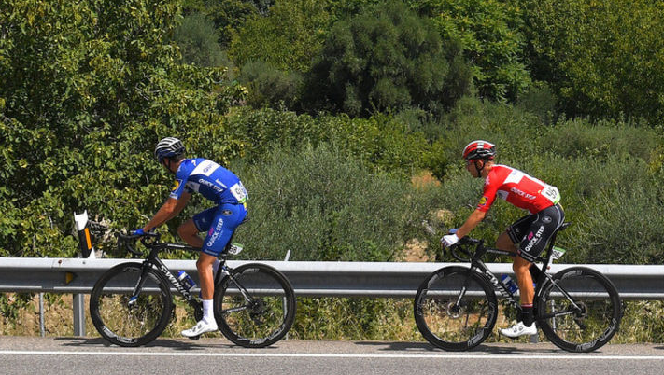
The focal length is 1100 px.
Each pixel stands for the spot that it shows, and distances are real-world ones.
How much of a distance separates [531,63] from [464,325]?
54114 mm

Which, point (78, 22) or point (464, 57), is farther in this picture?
point (464, 57)

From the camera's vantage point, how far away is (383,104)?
51.9m

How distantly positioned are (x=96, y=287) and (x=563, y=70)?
50635 mm

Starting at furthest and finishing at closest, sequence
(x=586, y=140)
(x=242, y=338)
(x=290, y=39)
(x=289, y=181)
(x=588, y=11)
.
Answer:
(x=290, y=39)
(x=588, y=11)
(x=586, y=140)
(x=289, y=181)
(x=242, y=338)

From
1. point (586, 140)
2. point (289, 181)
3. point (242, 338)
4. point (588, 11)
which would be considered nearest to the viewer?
point (242, 338)

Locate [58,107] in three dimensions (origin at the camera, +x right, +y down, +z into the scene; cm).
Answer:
(-383, -112, 1570)

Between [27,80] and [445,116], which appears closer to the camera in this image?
[27,80]

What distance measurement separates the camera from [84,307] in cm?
1023

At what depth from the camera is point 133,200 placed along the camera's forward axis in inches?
600

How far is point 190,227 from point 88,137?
6.57m

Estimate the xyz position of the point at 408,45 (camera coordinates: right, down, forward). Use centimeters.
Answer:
(370, -688, 5303)

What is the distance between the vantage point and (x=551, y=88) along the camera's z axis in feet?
192

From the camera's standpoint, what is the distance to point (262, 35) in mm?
76199

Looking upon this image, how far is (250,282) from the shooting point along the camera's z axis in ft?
30.5

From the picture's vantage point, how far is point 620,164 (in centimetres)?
2681

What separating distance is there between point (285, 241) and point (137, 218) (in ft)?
6.74

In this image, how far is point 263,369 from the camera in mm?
8322

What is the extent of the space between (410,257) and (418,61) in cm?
3140

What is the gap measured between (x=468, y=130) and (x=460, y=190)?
908 inches

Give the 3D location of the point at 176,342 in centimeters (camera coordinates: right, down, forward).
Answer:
(-133, 134, 963)

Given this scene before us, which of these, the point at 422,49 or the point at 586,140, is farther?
the point at 422,49

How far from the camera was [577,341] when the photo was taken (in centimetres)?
923
